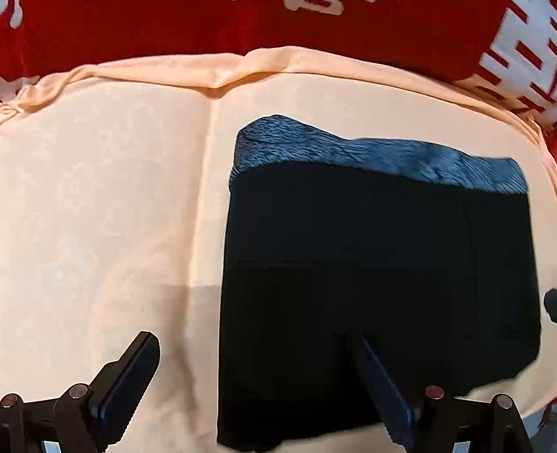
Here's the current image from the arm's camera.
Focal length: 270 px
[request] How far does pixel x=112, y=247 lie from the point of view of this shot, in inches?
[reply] approximately 8.5 inches
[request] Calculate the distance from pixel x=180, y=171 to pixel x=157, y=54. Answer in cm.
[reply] approximately 18.7 centimeters
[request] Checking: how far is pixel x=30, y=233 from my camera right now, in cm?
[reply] approximately 20.1 centimeters
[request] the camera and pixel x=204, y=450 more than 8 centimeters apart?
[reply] yep
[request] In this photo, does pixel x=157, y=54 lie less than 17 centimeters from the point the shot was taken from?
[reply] nope
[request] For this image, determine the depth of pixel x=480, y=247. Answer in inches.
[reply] approximately 6.3 inches
